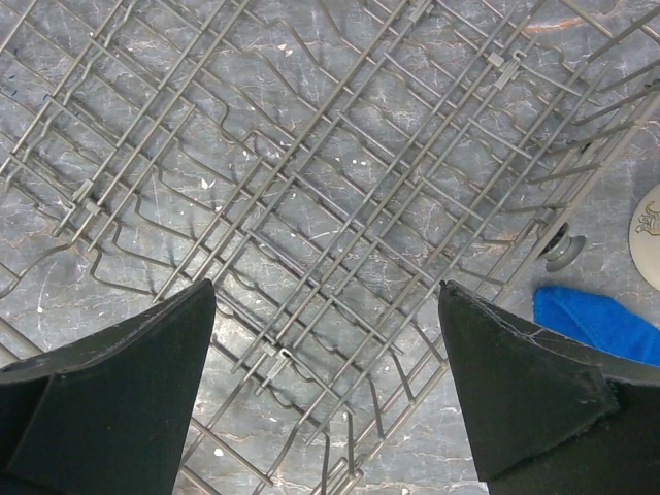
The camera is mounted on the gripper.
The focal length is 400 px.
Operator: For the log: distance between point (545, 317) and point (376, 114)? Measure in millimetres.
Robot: 206 millimetres
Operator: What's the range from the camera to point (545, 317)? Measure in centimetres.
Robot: 31.1 centimetres
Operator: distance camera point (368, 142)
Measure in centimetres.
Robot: 32.3 centimetres
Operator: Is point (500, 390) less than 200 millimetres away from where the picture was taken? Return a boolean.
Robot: True
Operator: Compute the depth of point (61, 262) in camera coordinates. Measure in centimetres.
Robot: 34.0 centimetres
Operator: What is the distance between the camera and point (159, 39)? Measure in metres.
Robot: 0.331 metres
